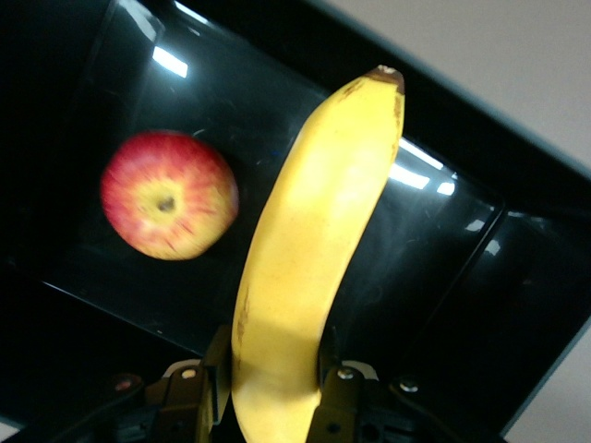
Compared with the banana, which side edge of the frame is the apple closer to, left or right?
left
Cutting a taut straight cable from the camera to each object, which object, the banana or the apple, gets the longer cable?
the apple
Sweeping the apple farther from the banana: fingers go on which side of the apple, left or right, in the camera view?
right
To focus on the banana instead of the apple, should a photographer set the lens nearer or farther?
nearer
